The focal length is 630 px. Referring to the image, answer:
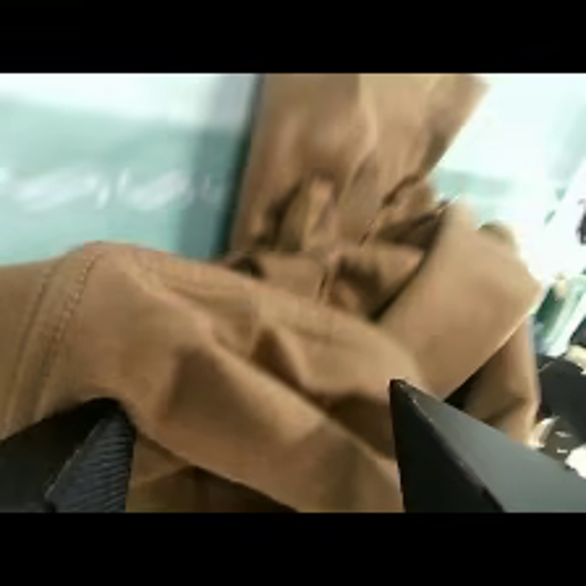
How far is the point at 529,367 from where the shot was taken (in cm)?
26.7

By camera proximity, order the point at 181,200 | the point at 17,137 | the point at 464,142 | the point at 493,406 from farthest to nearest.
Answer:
the point at 464,142, the point at 493,406, the point at 181,200, the point at 17,137

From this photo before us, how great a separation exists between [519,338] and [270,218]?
118 mm

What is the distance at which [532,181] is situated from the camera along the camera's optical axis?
0.584 metres

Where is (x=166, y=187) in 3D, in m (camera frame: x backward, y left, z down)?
(-0.187, 0.032, -0.035)

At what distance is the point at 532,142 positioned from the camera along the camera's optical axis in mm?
517

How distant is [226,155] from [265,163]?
0.059ft

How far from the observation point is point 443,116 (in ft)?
0.940

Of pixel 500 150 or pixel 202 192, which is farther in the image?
pixel 500 150

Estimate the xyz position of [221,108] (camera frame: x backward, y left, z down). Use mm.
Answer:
(-191, 16, -59)

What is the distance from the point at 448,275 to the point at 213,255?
9.0cm

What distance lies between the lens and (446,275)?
0.786 feet

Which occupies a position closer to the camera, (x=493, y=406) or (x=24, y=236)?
(x=24, y=236)

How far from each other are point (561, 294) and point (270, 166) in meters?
0.986

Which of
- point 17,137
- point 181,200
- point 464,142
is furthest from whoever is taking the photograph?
point 464,142

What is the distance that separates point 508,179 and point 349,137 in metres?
0.338

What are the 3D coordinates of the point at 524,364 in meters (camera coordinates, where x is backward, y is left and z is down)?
(-0.265, -0.106, 0.026)

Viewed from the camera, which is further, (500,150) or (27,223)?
(500,150)

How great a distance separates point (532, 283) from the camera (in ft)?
0.837

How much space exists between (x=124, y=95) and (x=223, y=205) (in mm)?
63

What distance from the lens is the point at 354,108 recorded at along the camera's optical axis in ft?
0.715

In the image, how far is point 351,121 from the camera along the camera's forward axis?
21.9 cm

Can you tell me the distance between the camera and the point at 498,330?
239 millimetres
